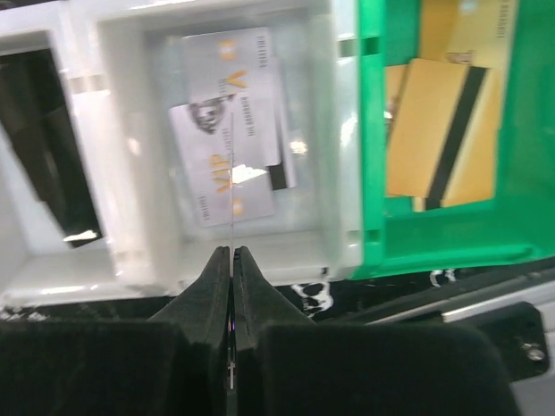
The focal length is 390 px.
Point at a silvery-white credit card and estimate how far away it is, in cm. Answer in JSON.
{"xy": [215, 123], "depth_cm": 24.9}
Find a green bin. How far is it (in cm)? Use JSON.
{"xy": [547, 215], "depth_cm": 21.7}
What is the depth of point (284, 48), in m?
0.23
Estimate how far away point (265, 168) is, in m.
0.26
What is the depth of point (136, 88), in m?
0.21
